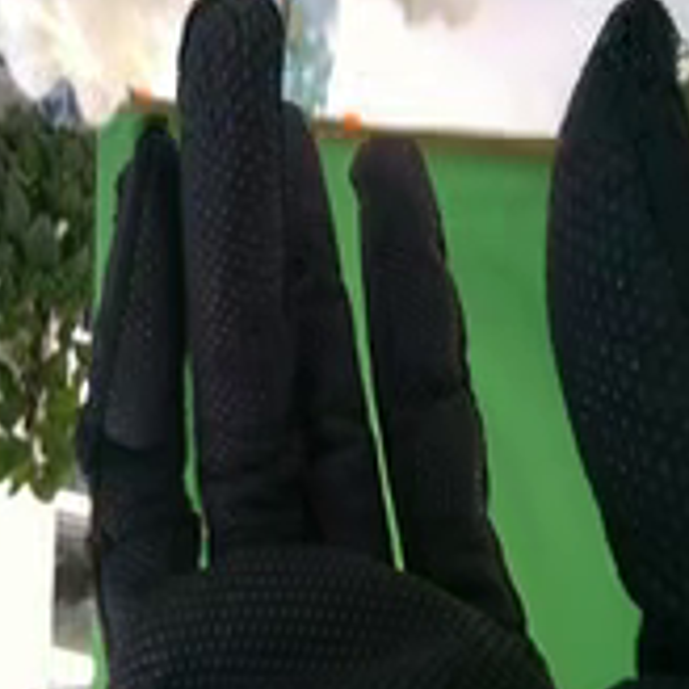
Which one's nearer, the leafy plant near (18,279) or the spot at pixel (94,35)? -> spot at pixel (94,35)
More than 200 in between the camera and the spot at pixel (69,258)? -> No.
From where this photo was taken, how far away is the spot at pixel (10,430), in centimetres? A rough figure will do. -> 259
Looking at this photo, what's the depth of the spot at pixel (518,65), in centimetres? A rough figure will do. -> 23
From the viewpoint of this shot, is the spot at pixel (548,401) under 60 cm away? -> No.
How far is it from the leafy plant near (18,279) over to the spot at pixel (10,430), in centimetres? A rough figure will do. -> 50
